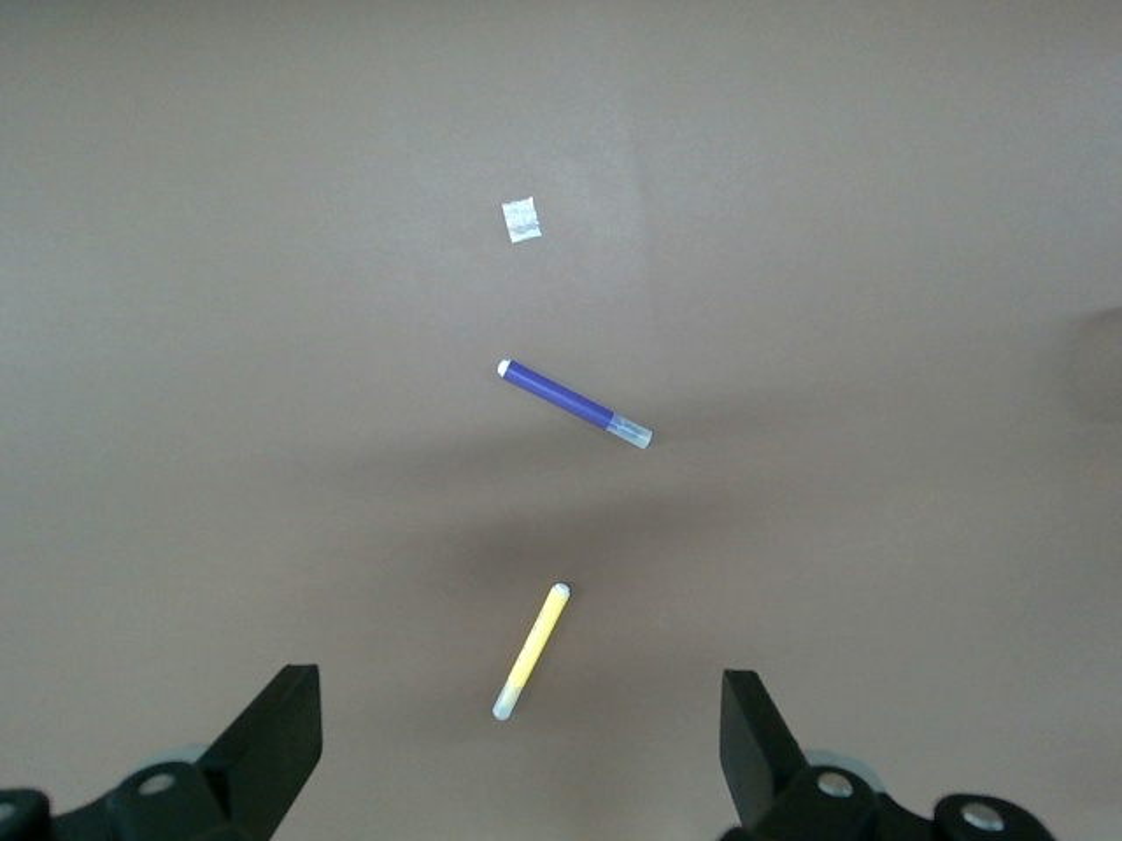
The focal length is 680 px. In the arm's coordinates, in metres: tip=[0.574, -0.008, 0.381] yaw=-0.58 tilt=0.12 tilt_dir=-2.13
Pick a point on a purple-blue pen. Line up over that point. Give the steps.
Purple-blue pen: at (574, 402)
Where the gripper would land: (552, 406)
Gap right in the image ≈ 0.018 m
Gap up in the image ≈ 0.004 m
Image right, in the arm's axes = (cos(yaw), sin(yaw)) = (cos(-0.58), sin(-0.58)) = (0.836, -0.548)
Image up, in the arm's axes = (-sin(yaw), cos(yaw)) = (0.548, 0.836)
Move = gap right × image right + gap up × image up = 0.018 × (0.836, -0.548) + 0.004 × (0.548, 0.836) = (0.017, -0.007) m
Goal = tip + move = (0.574, -0.008) + (0.017, -0.007) = (0.591, -0.015) m
Length of the move = √(0.017² + (-0.007)²) = 0.018 m
Lined up before the move (within 0.02 m)? 0.018 < 0.02, so yes
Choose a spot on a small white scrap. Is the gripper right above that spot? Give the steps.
Small white scrap: at (519, 218)
Where the gripper would land: (552, 406)
Gap right in the image ≈ -0.022 m
Gap up in the image ≈ 0.145 m
Image right, in the arm's axes = (cos(yaw), sin(yaw)) = (cos(-0.58), sin(-0.58)) = (0.836, -0.548)
Image up, in the arm's axes = (-sin(yaw), cos(yaw)) = (0.548, 0.836)
Move = gap right × image right + gap up × image up = -0.022 × (0.836, -0.548) + 0.145 × (0.548, 0.836) = (0.061, 0.133) m
Goal = tip + move = (0.574, -0.008) + (0.061, 0.133) = (0.635, 0.125) m
Length of the move = √(0.061² + 0.133²) = 0.146 m
Lined up (within 0.02 m)? 0.146 ≥ 0.02, so no
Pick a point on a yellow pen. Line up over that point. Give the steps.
Yellow pen: at (533, 650)
Where the gripper would land: (552, 406)
Gap right in the image ≈ -0.019 m
Gap up in the image ≈ -0.208 m
Image right, in the arm's axes = (cos(yaw), sin(yaw)) = (cos(-0.58), sin(-0.58)) = (0.836, -0.548)
Image up, in the arm's axes = (-sin(yaw), cos(yaw)) = (0.548, 0.836)
Move = gap right × image right + gap up × image up = -0.019 × (0.836, -0.548) + (-0.208) × (0.548, 0.836) = (-0.130, -0.163) m
Goal = tip + move = (0.574, -0.008) + (-0.130, -0.163) = (0.444, -0.171) m
Length of the move = √((-0.130)² + (-0.163)²) = 0.208 m
Lined up before the move (within 0.02 m)? 0.208 ≥ 0.02, so no
